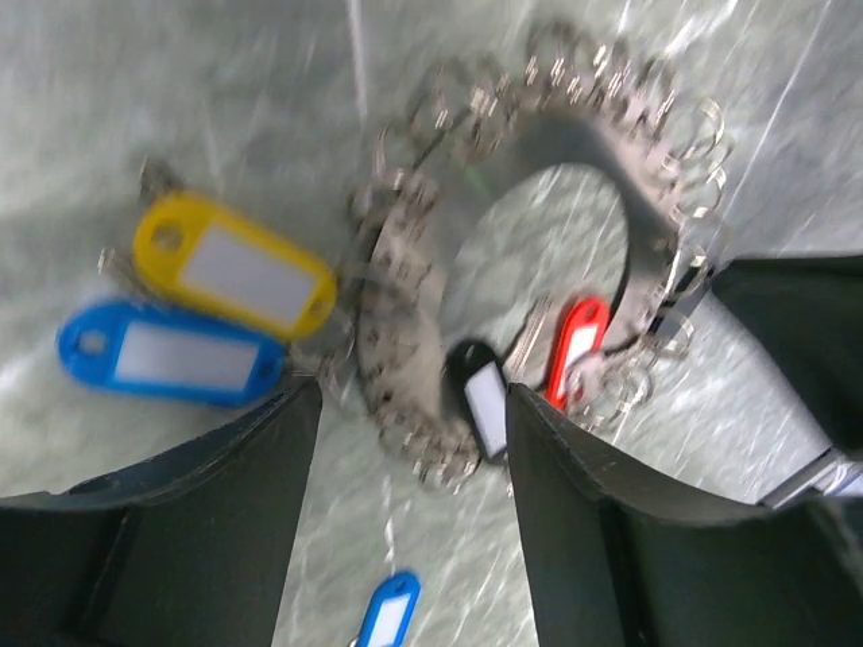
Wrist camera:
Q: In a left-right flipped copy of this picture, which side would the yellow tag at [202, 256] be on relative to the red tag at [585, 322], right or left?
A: right
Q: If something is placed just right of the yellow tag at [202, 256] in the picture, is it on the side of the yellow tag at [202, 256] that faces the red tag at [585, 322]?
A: yes
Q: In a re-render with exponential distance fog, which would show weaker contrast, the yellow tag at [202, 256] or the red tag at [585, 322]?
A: the red tag
